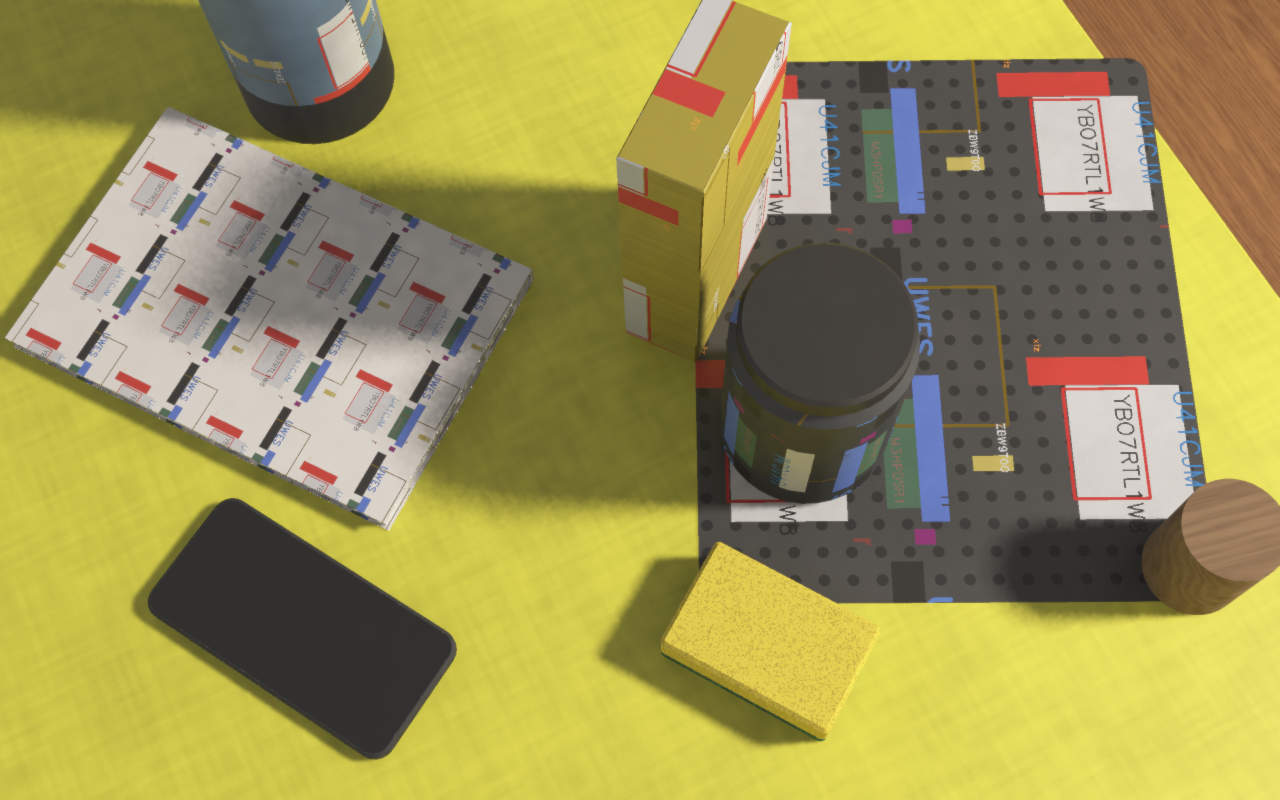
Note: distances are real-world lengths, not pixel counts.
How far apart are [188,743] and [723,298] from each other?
0.352 metres

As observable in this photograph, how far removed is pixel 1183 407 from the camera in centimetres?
80.9

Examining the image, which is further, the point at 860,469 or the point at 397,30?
the point at 397,30

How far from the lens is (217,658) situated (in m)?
0.765

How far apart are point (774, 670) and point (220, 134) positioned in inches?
16.85

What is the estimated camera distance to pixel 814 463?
0.729m

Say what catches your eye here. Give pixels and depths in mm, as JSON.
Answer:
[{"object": "jar", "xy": [816, 371], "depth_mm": 675}, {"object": "box", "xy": [700, 173], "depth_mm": 656}]

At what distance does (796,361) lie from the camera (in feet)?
2.222

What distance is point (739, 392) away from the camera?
0.707 metres

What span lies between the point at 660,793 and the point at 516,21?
450 mm

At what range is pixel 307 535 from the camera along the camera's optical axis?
79.1cm

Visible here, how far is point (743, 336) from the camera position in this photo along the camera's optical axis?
0.682m

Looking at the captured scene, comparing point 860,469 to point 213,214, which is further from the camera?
point 213,214

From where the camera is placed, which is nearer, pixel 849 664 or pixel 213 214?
pixel 849 664

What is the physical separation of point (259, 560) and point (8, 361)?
0.186 metres

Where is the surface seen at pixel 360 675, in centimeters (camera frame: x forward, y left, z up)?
(75.6, 13.7, -13.5)

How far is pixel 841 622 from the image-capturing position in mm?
743

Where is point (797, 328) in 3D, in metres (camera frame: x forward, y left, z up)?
(0.683, -0.070, 0.032)
